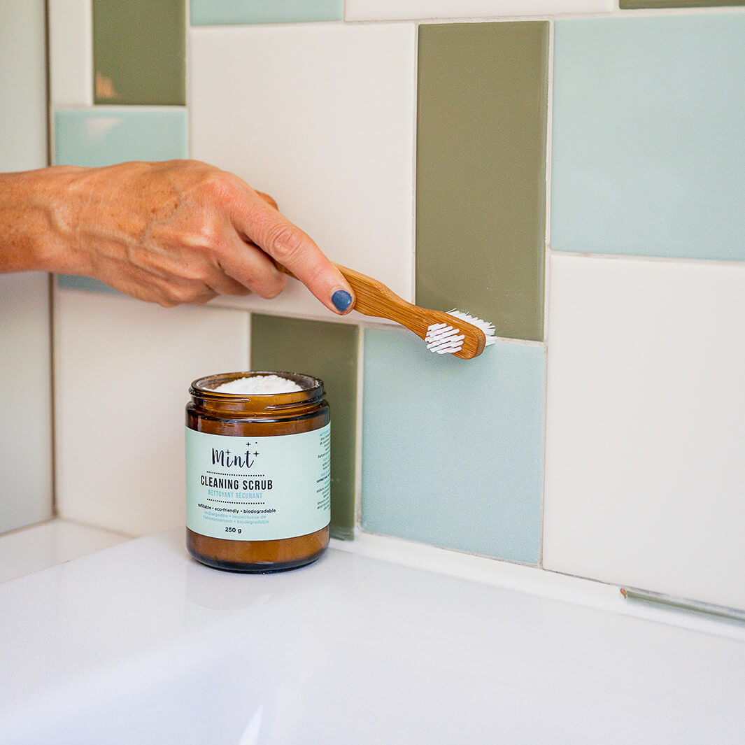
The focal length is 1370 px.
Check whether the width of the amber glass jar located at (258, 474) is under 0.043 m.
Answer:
nope
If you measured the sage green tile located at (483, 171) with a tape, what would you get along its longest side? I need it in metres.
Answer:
0.148 m
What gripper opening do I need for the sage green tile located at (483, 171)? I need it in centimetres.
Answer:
6.0 cm
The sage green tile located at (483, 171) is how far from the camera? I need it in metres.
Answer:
0.648 m
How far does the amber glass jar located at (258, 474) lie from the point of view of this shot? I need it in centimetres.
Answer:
64.6 cm
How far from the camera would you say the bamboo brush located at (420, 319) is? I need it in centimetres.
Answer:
64.3 cm
